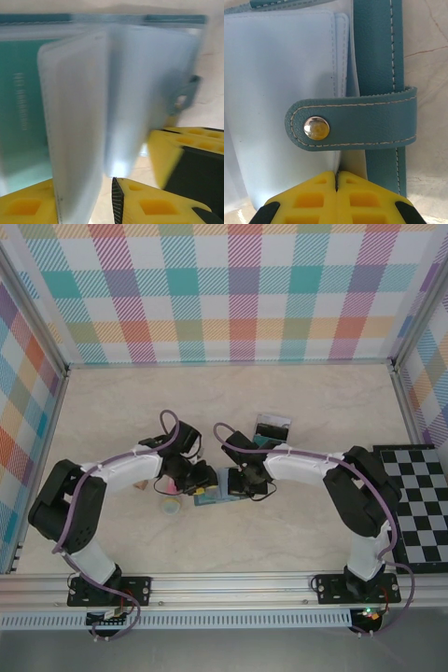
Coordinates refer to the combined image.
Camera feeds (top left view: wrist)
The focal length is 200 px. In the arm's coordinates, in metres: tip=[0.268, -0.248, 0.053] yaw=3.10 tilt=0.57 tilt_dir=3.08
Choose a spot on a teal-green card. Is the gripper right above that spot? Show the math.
Teal-green card: at (17, 118)
Spot straight below the gripper: (83, 180)
Gap right in the image ≈ -0.022 m
Gap up in the image ≈ 0.032 m
Image right, in the arm's axes = (cos(yaw), sin(yaw)) = (cos(3.10), sin(3.10)) = (-0.999, 0.042)
Image up, in the arm's axes = (-sin(yaw), cos(yaw)) = (-0.042, -0.999)
Move = gap right × image right + gap up × image up = -0.022 × (-0.999, 0.042) + 0.032 × (-0.042, -0.999) = (0.021, -0.033) m
New position = tip + move = (0.268, -0.248) + (0.021, -0.033) = (0.289, -0.281) m
Distance to move = √(0.021² + (-0.033)²) = 0.039 m
Lined up (within 0.02 m)? 0.039 ≥ 0.02, so no
